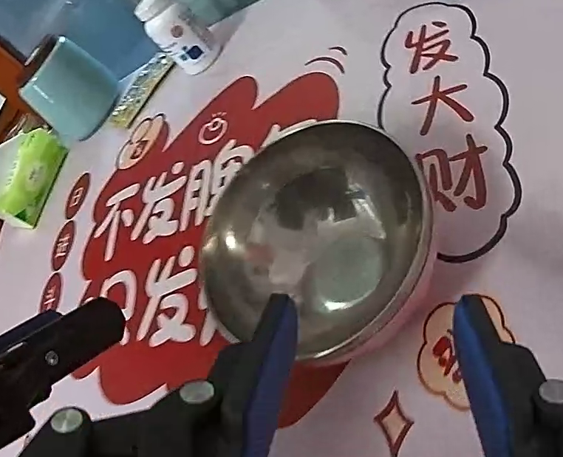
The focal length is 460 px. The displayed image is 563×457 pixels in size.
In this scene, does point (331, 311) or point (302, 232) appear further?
point (302, 232)

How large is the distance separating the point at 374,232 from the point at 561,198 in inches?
3.97

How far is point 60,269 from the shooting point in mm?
486

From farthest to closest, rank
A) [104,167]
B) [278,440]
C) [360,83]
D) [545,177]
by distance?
[104,167]
[360,83]
[278,440]
[545,177]

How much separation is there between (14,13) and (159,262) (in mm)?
516

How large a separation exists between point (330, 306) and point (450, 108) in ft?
0.488

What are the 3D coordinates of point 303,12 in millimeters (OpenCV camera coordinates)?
(15, -217, 419)

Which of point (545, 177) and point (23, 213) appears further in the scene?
point (23, 213)

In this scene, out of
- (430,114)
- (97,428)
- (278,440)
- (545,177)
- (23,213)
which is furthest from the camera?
(23,213)

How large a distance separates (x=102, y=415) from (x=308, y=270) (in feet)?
0.796

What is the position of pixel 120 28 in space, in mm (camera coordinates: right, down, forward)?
(-248, -279, 583)

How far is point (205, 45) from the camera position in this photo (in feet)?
1.500

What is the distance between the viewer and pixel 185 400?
84mm

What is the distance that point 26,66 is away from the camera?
520mm

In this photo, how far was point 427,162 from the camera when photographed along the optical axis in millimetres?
260

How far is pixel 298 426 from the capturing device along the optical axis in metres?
0.238

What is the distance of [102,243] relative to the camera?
444mm

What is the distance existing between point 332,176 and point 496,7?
0.197 m

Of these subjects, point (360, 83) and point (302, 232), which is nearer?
point (302, 232)

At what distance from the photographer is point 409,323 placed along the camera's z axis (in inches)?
8.89

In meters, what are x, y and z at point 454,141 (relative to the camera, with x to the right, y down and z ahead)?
(0.103, -0.052, 0.254)

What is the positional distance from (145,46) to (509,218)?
56.8 cm

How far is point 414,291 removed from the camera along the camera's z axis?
0.175 meters
